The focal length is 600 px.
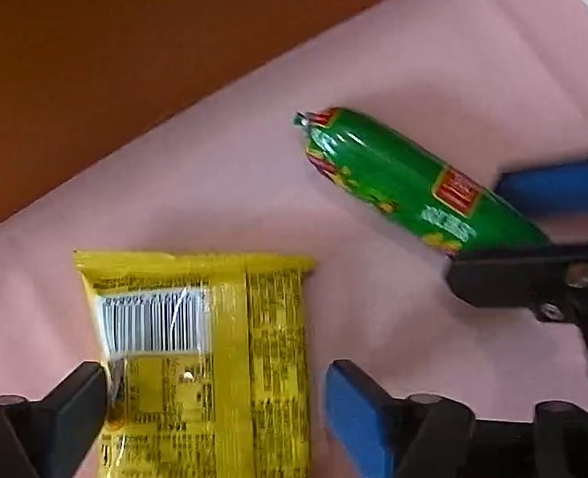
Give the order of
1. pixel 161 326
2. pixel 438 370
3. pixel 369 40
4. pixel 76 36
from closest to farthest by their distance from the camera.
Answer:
pixel 76 36 → pixel 161 326 → pixel 438 370 → pixel 369 40

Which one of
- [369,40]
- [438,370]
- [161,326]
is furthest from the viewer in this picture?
[369,40]

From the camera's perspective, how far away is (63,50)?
0.121m

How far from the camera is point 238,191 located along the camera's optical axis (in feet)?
0.588

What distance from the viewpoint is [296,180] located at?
0.181 meters

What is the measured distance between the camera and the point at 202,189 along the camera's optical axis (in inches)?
7.04

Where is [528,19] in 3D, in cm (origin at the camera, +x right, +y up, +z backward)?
(8.9, 8.0, -20.0)

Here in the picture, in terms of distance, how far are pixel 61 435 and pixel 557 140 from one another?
0.570ft

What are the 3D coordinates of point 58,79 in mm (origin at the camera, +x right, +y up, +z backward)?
(-54, 37, -129)

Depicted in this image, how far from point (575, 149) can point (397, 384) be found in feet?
0.329

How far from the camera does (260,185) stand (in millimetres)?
180

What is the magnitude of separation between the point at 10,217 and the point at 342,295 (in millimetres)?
105

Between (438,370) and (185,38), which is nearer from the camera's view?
(185,38)

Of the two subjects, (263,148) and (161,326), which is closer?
(161,326)

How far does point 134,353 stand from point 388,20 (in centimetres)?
13.7

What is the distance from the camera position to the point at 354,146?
0.159 metres

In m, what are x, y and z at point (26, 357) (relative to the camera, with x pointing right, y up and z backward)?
(-0.079, -0.036, -0.164)

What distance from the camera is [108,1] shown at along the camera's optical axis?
0.383ft

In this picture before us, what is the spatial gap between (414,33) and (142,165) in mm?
102

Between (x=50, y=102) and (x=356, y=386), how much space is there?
9.7cm

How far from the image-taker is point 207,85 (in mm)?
176

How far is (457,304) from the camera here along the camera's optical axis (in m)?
0.174
